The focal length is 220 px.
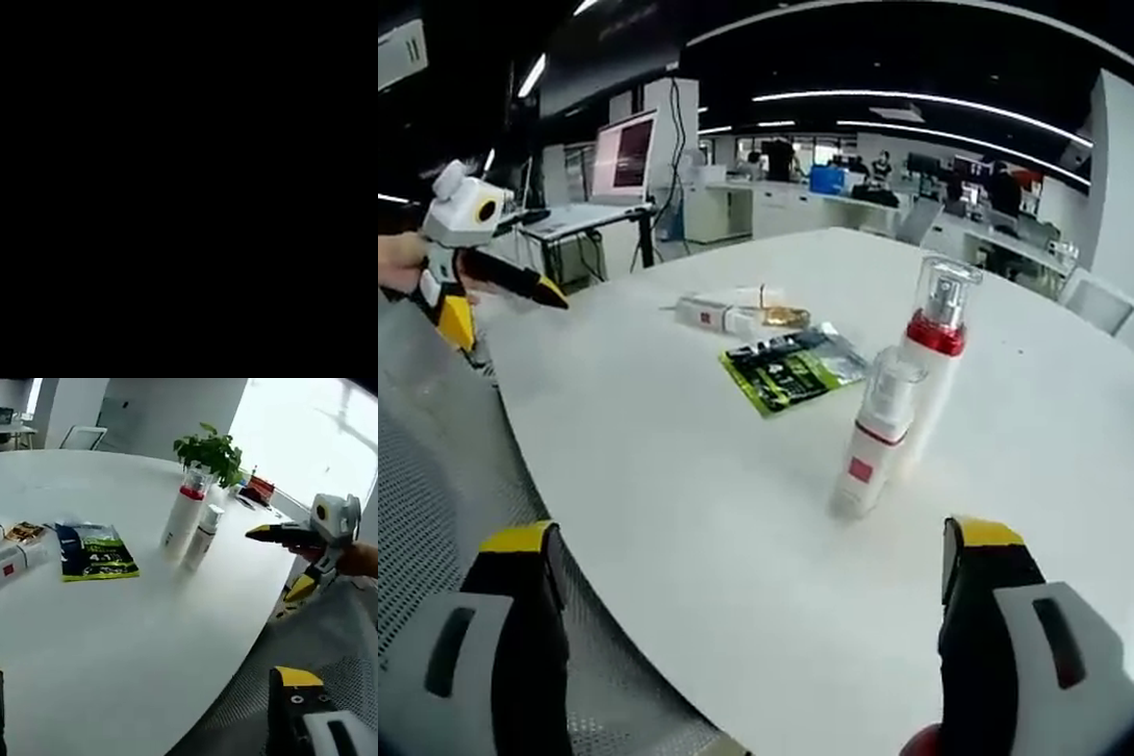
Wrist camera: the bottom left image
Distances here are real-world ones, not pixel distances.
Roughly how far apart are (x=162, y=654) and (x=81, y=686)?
101 millimetres

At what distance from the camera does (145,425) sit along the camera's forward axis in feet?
8.932

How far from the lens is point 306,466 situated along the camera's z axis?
79.82 inches

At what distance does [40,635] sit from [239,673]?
257mm

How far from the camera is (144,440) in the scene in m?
2.819

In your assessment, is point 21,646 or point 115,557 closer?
point 21,646

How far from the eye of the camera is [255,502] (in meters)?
1.539

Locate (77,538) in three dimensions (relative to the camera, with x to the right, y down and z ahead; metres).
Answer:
(-0.186, -0.049, 0.335)

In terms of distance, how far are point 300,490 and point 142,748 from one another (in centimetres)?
262.2

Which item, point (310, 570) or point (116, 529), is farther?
point (116, 529)

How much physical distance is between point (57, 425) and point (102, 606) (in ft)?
9.529

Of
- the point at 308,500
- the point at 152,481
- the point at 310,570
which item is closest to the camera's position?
the point at 310,570

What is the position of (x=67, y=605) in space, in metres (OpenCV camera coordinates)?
(-0.145, 0.047, 0.232)

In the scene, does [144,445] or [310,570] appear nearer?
[310,570]

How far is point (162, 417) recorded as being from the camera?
257.1cm

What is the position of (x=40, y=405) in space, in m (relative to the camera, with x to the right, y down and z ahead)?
(-1.757, -2.200, 1.809)

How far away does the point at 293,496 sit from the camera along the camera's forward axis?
223.2cm

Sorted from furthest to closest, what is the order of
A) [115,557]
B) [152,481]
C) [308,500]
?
[308,500] → [152,481] → [115,557]

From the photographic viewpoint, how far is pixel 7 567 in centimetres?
20.7

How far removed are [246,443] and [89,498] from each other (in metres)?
2.415

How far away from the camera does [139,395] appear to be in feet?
8.433

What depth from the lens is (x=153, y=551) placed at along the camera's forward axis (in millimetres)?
409
